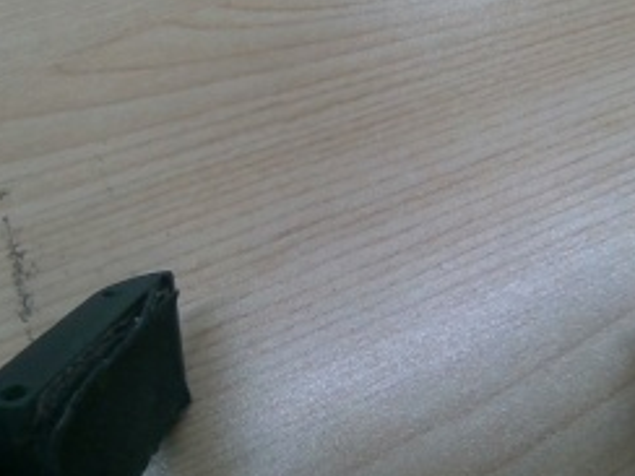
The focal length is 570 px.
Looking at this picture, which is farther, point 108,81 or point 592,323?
point 108,81

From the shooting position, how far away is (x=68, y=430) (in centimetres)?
6.3

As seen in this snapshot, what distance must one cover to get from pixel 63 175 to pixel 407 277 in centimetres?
7.4

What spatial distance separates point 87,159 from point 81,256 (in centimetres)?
2.2

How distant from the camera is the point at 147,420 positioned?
3.10 inches

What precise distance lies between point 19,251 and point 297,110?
0.063 meters

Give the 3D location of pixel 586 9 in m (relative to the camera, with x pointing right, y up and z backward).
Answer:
(0.063, 0.053, -0.128)

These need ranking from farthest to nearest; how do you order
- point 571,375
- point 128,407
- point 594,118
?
1. point 594,118
2. point 571,375
3. point 128,407

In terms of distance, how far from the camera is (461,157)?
116mm

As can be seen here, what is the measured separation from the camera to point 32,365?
0.066m

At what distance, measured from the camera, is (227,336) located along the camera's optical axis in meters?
0.105

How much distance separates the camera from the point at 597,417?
9.3cm

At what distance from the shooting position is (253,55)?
13.1cm

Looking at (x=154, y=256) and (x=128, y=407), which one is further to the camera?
(x=154, y=256)

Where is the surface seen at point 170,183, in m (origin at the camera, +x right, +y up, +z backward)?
(-0.030, 0.011, -0.119)

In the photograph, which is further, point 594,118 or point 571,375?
point 594,118

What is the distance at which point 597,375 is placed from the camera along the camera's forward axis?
0.095 meters

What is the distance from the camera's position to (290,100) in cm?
12.5

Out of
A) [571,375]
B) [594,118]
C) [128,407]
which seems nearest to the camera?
[128,407]

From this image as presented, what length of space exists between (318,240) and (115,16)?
0.248 ft

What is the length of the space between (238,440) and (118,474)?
0.093 ft

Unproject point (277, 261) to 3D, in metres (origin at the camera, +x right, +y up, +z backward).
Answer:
(-0.007, -0.005, -0.110)
